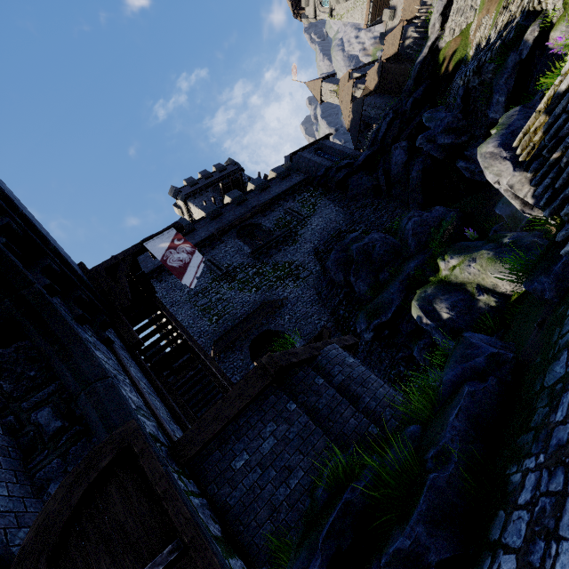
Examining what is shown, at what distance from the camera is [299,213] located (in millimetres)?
26609

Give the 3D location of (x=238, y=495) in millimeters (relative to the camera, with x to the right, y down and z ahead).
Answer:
(-830, 3827, 5156)

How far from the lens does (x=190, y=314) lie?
2012cm

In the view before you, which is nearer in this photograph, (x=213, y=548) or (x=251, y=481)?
(x=213, y=548)

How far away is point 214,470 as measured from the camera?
17.8 ft

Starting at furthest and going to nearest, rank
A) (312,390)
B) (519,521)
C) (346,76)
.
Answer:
(346,76), (312,390), (519,521)

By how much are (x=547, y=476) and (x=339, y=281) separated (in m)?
16.7

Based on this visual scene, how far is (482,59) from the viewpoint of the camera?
47.0 feet

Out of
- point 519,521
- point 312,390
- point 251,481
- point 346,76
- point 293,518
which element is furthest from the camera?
point 346,76

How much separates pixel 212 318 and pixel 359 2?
69395 millimetres

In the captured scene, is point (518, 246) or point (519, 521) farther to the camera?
point (518, 246)

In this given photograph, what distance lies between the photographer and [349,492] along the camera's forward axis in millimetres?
3930

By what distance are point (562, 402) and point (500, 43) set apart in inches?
676

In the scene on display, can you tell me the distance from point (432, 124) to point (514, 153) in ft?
56.9

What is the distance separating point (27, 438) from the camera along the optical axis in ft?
11.8

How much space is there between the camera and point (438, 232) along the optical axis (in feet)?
53.1

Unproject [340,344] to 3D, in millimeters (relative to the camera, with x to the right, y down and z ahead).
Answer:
(1755, 1895, 8984)

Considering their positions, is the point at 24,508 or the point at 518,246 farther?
the point at 518,246

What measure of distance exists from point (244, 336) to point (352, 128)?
35.8 metres

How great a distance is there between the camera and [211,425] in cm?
537

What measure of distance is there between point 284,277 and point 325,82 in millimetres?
47071

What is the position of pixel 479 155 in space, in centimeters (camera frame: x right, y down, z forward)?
(543, -360, 791)

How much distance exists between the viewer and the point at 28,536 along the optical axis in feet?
7.09
